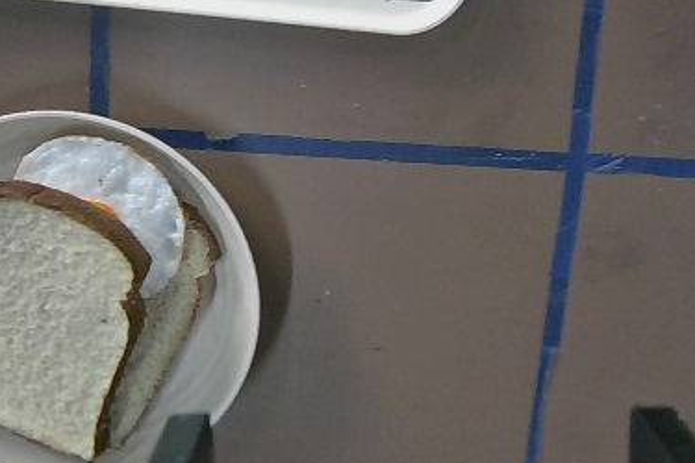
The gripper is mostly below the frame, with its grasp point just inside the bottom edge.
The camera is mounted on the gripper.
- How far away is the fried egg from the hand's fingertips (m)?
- 0.295 m
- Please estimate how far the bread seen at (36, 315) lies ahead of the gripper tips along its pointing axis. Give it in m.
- 0.253 m
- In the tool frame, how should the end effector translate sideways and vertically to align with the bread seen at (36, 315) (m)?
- 0.167 m to the left, 0.060 m down
